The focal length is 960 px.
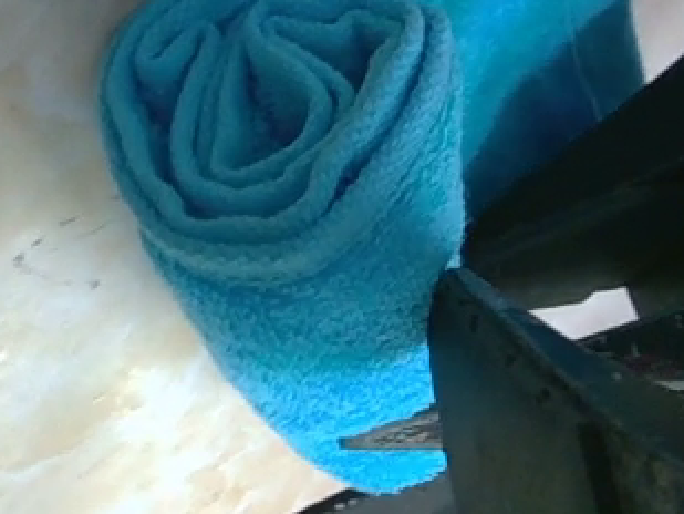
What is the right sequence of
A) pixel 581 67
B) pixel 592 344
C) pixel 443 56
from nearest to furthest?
pixel 443 56, pixel 592 344, pixel 581 67

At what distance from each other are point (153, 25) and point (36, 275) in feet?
0.162

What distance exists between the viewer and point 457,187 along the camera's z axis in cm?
14.3

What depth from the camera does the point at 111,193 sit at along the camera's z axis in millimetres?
158

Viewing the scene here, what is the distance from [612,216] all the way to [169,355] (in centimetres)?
9.4

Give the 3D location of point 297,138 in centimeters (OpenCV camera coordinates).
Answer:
(-0.6, -1.6, 13.2)

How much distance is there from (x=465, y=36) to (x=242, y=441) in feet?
0.446

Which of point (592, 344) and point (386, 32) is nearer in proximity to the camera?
point (386, 32)

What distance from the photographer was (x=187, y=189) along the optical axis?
13.3 centimetres

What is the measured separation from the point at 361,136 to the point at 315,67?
0.014 m

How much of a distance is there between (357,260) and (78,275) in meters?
0.058

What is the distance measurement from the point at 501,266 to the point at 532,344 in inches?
3.42

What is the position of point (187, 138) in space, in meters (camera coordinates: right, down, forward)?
(-0.022, -0.017, 0.135)

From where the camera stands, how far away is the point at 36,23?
4.87 inches

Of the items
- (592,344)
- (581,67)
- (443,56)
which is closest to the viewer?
(443,56)

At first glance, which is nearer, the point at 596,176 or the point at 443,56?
the point at 443,56

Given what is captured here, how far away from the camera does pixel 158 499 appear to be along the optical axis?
24.7cm

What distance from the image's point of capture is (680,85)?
18.0cm

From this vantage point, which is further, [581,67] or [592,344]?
[581,67]

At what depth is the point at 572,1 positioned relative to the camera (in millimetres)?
187

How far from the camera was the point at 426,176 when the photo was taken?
0.134 metres

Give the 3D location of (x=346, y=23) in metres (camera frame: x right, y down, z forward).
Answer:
(0.000, -0.034, 0.137)

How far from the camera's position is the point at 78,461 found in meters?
0.206
